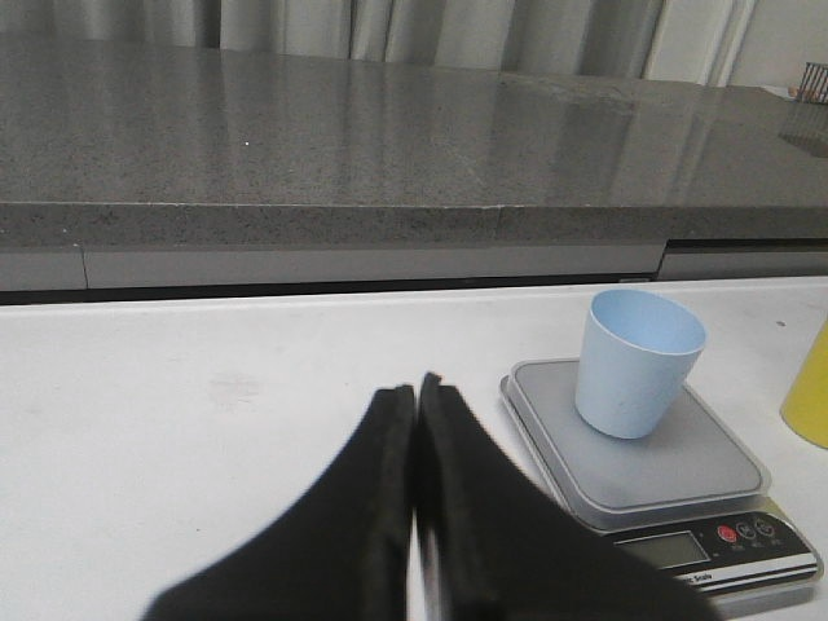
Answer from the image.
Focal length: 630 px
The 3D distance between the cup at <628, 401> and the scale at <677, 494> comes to 2.5 inches.
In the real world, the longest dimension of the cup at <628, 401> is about 4.0 inches.
